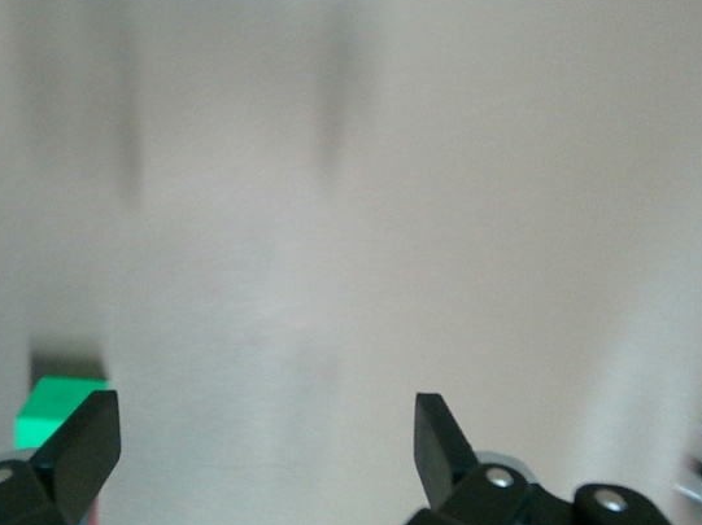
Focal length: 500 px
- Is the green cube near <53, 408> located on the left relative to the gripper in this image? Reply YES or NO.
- YES
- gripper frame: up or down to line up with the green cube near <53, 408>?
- down
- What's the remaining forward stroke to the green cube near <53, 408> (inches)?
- 2.9in
